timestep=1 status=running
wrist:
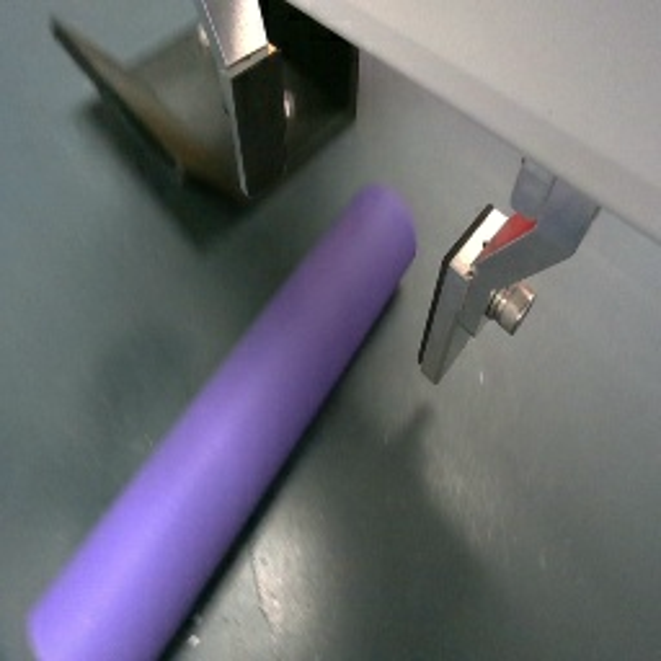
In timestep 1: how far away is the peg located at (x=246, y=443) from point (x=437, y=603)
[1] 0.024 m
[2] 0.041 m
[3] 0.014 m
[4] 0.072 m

4

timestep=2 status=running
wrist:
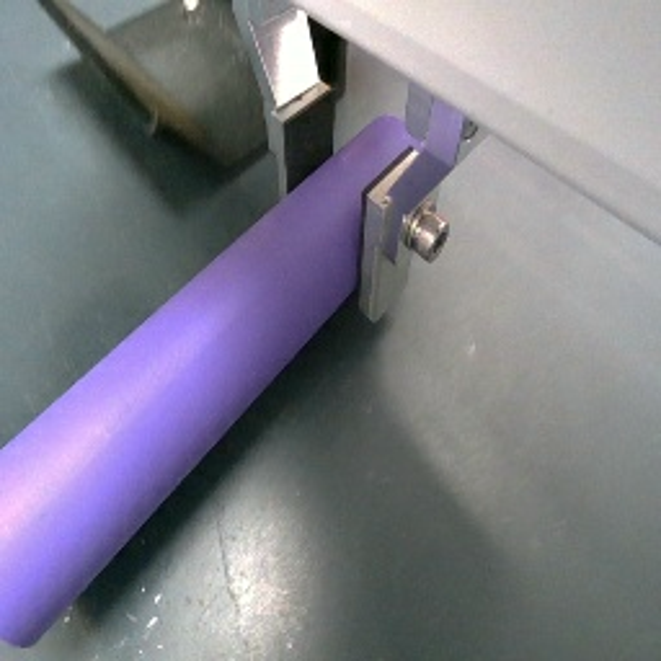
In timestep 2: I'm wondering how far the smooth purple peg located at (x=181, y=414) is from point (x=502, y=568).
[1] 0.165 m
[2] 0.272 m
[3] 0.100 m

3

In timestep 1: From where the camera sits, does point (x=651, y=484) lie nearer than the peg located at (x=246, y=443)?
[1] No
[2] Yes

1

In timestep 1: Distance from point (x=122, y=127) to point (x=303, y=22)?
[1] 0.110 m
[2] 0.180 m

1

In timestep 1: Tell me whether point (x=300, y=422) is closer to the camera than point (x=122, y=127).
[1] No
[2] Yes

2

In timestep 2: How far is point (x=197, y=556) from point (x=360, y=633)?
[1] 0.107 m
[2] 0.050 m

2

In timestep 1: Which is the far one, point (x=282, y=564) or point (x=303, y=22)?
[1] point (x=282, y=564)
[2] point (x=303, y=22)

2

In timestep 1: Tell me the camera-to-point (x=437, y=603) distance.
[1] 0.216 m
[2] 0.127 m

2

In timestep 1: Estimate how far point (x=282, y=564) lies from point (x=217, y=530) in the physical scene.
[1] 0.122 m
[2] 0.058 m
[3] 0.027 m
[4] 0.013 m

3

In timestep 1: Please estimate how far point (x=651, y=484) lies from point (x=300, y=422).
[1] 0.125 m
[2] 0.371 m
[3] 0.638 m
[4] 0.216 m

1

